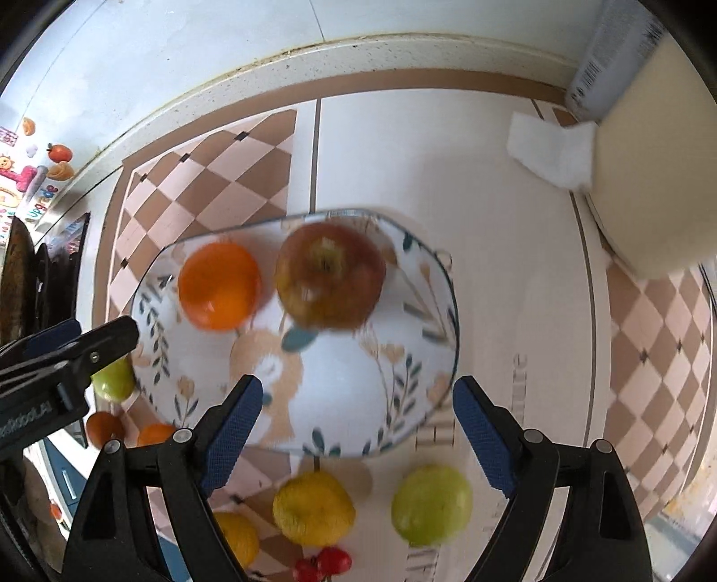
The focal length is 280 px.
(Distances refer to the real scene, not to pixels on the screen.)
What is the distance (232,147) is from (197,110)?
9.9 cm

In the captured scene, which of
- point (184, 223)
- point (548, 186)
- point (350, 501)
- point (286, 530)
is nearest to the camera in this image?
point (286, 530)

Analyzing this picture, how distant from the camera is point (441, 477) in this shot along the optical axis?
0.139 metres

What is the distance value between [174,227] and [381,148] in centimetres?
21.8

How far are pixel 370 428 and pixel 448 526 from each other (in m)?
0.086

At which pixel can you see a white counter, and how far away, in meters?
(493,278), 0.181 meters

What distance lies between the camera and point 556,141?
16.7cm

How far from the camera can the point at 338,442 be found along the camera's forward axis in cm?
16.4

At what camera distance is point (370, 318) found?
0.183m

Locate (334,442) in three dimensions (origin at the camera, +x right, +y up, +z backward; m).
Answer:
(-0.014, -0.090, -0.163)

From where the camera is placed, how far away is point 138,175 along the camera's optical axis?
0.263 m

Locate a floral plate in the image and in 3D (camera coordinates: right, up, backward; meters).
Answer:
(350, 403), at (-0.004, -0.067, -0.178)

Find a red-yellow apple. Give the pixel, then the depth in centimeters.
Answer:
[330, 276], 13.3 centimeters

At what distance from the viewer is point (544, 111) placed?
0.183m

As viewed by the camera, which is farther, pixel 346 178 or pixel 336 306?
pixel 346 178

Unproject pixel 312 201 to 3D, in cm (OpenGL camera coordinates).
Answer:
(-3.5, 8.2, -20.9)

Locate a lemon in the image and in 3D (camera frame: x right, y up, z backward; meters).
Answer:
[313, 508], at (-0.027, -0.129, -0.138)

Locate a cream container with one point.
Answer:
[649, 178]

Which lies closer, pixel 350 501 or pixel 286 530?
pixel 286 530

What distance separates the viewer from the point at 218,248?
0.161 m

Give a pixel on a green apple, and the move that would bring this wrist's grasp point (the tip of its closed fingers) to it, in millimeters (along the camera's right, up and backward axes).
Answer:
[432,503], offset (44, -83, 0)

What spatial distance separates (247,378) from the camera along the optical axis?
0.107m

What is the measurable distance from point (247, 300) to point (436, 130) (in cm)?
20.6
